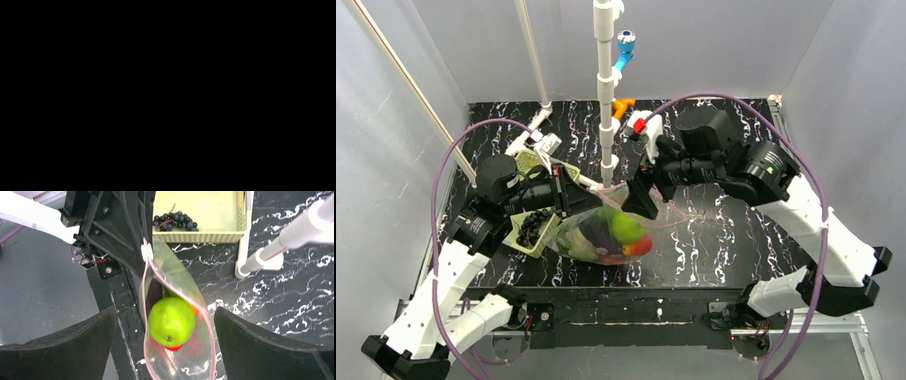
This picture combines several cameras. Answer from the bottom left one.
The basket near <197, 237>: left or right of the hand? right
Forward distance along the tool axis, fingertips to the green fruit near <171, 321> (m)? 0.038
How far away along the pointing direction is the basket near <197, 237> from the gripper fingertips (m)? 0.340
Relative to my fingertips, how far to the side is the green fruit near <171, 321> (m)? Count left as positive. -0.008
